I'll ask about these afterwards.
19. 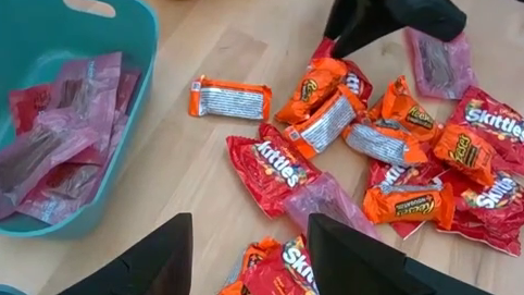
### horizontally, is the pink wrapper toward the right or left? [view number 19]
left

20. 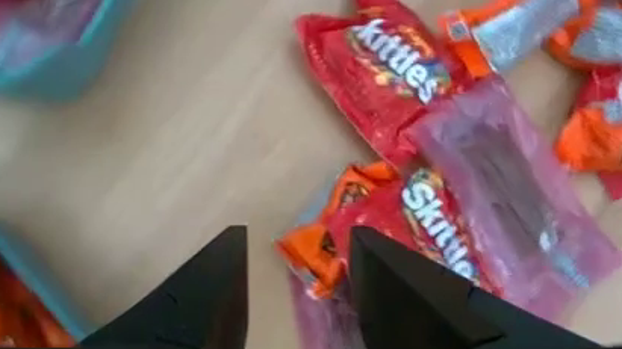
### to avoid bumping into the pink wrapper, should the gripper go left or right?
left

